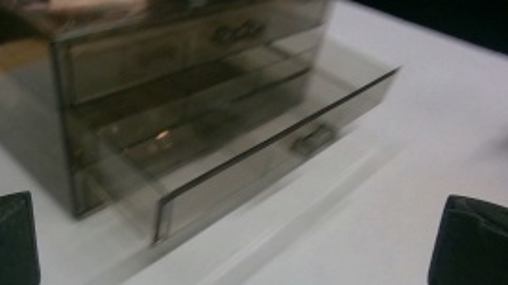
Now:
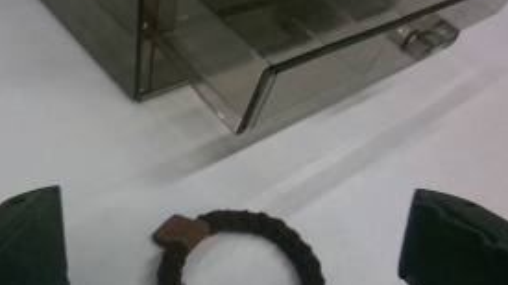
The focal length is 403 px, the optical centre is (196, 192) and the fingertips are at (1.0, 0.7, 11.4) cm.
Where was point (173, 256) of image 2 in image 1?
out of view
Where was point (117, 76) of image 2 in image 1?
[61, 199]
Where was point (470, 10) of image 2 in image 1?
[347, 110]
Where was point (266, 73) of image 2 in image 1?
[160, 203]
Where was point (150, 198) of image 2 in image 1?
out of view
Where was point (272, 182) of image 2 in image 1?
[198, 277]
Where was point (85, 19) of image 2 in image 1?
[31, 154]
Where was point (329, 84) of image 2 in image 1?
[232, 190]
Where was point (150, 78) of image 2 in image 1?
[86, 199]
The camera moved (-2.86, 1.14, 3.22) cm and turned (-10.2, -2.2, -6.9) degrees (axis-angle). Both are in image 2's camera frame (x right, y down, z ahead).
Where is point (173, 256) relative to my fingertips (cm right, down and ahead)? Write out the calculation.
Same point in image 1: out of view, so can't triangulate
Estimated depth ≈ 14.9 cm
Right of the camera = (x - centre x) · depth / focal length = (173 - 196) · 14.9 / 403 = -0.9 cm
Down from the camera = (y - centre y) · depth / focal length = (256 - 192) · 14.9 / 403 = 2.4 cm
From the fingertips = (right, down, depth) - fingertips = (-0.9, 2.4, 14.9) - (1.0, 0.7, 11.4) = (-1.9, 1.7, 3.5) cm
Between the fingers? no
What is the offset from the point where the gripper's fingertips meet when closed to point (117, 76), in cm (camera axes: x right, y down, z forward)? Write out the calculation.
Same point in image 1: (61, 199)
Lens distortion: small
With the camera's turn undone = (61, 199) rotated by (10.2, 2.2, 6.9) degrees = (80, 112)
Disparity in x = 80 - 117 = -37 px
Pixels from centre = 80 - 196 = -116 px
Depth = (focal length · move right - pixels from centre · move ahead) / disparity = (403 · (-2.86) - (-116) · 3.22) / (-37) = (-1152.58 - (-373.52)) / (-37) = -779.06 / (-37) = 21.1 cm
Right of the camera = (x - centre x) · depth / focal length = (117 - 196) · 21.1 / 403 = -4.1 cm
Down from the camera = (y - centre y) · depth / focal length = (76 - 192) · 21.1 / 403 = -6.1 cm
From the fingertips = (right, down, depth) - fingertips = (-4.1, -6.1, 21.1) - (1.0, 0.7, 11.4) = (-5.1, -6.8, 9.7) cm
Between the fingers? no
